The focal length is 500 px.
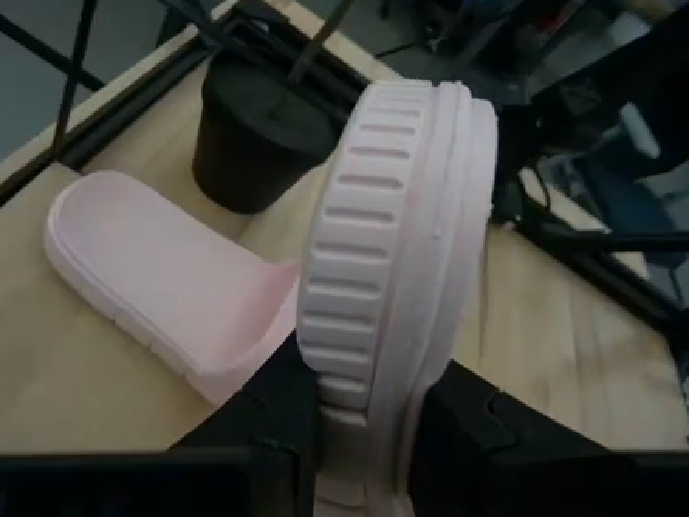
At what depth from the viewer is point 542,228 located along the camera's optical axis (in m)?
0.70

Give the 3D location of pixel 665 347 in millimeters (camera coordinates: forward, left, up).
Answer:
(740, -455, -127)

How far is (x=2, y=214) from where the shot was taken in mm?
276

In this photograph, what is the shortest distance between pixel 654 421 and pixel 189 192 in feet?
1.92

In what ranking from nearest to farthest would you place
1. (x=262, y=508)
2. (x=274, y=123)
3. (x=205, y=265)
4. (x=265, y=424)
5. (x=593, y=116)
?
(x=262, y=508) < (x=265, y=424) < (x=205, y=265) < (x=274, y=123) < (x=593, y=116)

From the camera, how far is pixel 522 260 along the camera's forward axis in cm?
66.9

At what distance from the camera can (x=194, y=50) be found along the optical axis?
0.55 meters

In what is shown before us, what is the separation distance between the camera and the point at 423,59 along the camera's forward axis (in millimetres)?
3359

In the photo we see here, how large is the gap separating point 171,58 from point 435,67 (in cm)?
314.1

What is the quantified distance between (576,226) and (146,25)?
1.77 metres

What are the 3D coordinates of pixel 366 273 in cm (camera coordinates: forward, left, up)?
(7.9, -0.3, -0.2)

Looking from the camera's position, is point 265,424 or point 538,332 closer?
point 265,424

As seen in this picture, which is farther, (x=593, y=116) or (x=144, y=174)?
(x=593, y=116)

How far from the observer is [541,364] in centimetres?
55.7

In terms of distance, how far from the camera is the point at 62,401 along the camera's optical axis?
9.38 inches

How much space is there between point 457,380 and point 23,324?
0.827ft

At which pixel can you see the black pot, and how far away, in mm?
[270, 140], 369 mm

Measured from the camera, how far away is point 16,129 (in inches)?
56.27
